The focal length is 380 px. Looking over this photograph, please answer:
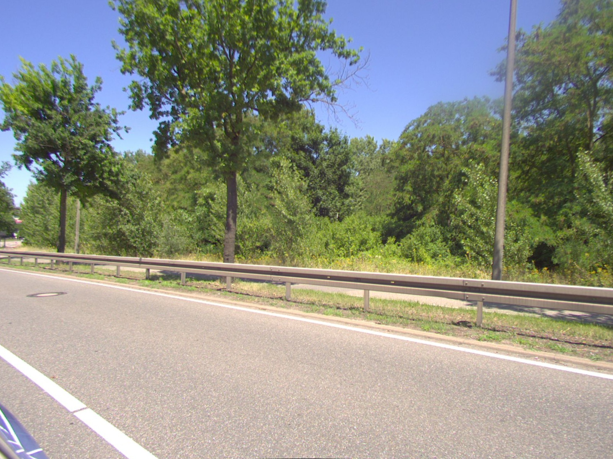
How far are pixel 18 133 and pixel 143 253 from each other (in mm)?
10376

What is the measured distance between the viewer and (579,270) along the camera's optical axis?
36.3 feet

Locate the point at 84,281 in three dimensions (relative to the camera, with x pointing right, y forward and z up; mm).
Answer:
(-7316, 12626, -1676)

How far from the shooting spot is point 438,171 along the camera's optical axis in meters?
20.9

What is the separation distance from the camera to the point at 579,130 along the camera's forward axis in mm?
15988

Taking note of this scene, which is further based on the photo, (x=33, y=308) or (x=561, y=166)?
(x=561, y=166)

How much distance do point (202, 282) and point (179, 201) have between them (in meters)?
23.1

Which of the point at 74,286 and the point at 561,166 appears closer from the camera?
the point at 74,286

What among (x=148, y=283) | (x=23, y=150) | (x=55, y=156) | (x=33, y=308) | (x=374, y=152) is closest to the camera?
(x=33, y=308)

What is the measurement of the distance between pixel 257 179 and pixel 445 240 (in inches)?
570

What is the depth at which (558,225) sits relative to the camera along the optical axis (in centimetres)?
1559

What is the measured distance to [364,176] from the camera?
46.1 meters

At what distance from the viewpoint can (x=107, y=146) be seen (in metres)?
19.9

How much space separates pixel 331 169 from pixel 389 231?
7.77 metres

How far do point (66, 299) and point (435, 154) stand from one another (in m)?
21.0

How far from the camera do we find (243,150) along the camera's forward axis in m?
10.3

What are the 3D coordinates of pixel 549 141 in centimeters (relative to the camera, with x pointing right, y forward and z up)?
(955, 1499, 335)

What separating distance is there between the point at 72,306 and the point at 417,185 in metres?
18.7

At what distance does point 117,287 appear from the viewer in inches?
435

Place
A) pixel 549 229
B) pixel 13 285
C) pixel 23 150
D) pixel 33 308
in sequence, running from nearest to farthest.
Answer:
1. pixel 33 308
2. pixel 13 285
3. pixel 549 229
4. pixel 23 150

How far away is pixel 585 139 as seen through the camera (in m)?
19.4

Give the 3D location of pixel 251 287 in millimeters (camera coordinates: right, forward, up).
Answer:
(-1442, 10120, -1508)

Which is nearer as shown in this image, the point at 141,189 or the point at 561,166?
the point at 561,166
